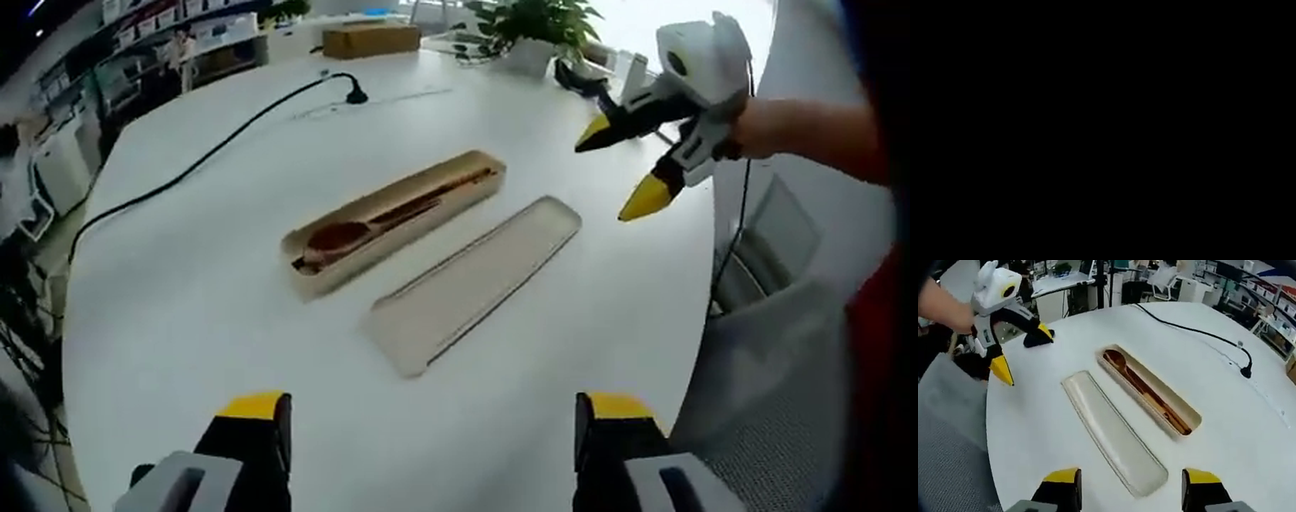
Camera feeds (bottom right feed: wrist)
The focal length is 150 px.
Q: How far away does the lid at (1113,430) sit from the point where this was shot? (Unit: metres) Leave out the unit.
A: 0.218
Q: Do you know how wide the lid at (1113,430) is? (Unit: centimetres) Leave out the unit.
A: 5.8
